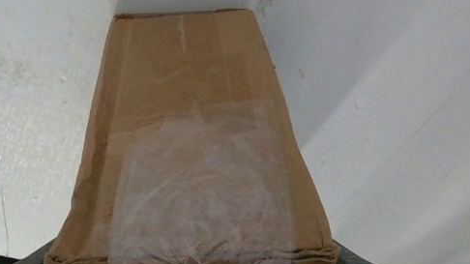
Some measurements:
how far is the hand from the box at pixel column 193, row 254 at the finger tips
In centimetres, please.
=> 4.4 centimetres
